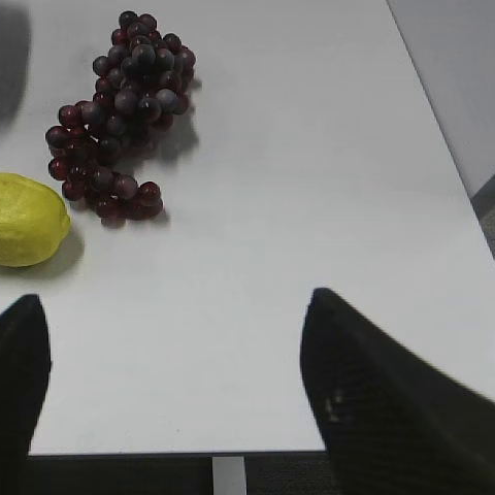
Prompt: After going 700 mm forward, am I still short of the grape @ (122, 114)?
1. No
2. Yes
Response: 1.

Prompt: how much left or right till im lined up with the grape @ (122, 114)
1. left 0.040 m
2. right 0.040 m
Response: 1.

